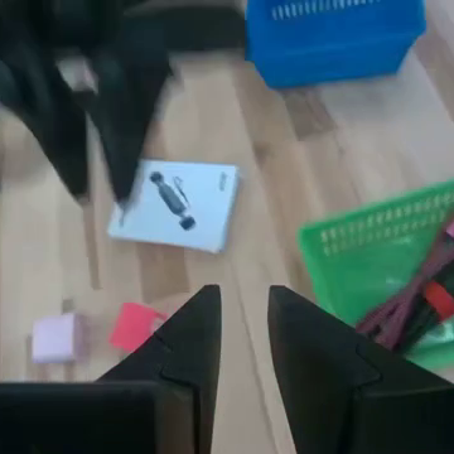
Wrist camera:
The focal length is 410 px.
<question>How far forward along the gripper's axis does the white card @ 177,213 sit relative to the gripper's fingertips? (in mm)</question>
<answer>about 272 mm</answer>
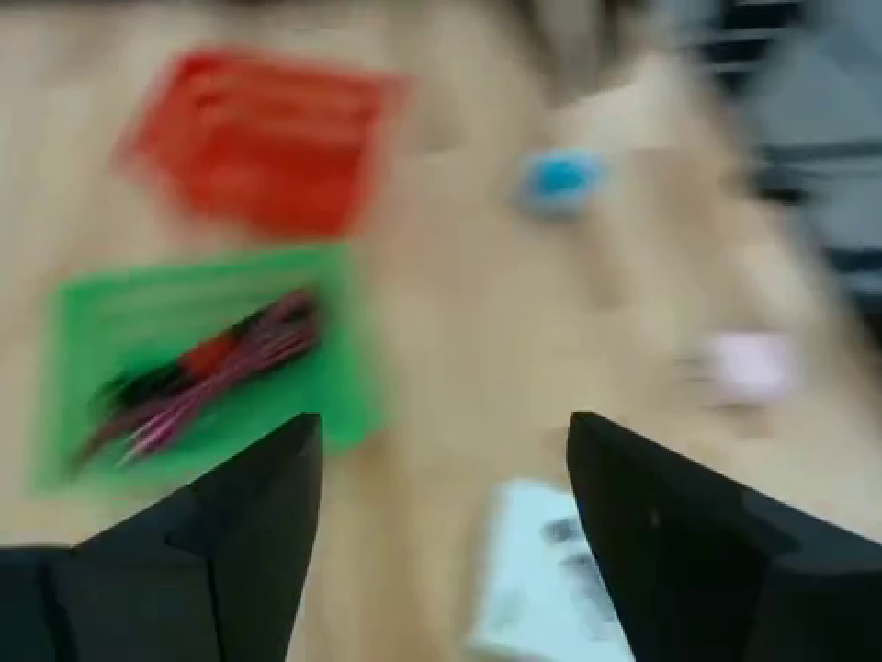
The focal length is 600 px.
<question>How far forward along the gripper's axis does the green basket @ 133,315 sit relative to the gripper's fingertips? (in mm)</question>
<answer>about 221 mm</answer>
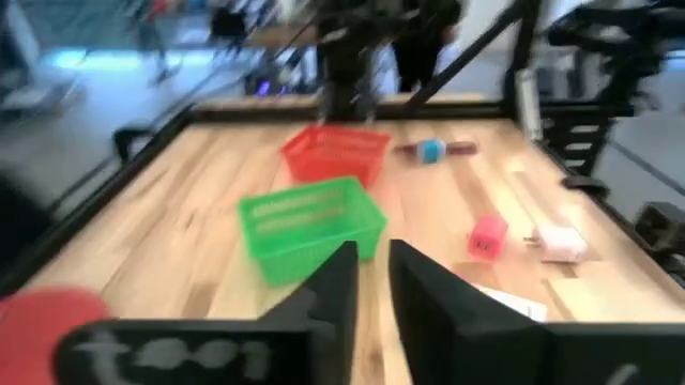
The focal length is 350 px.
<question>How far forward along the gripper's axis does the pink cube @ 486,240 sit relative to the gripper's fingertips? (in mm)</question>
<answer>about 261 mm</answer>
